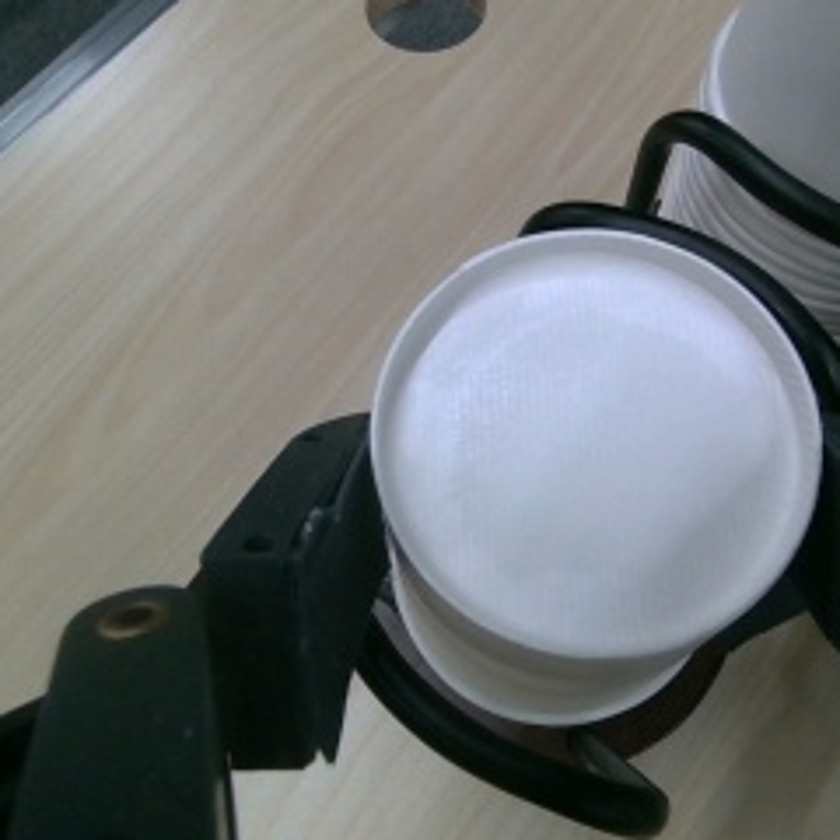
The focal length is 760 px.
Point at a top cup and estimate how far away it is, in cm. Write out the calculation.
Pixel: (596, 463)
Endpoints: (384, 512), (821, 429)
Apparent span = sqrt((821 - 384)^2 + (512 - 429)^2) = 445 px
True span ≈ 5.0 cm
Depth = focal length * true span / apparent span = 760 * 5.0 / 445 = 8.5 cm
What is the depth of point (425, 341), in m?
0.089
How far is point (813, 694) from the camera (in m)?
0.225
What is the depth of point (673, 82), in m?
0.302
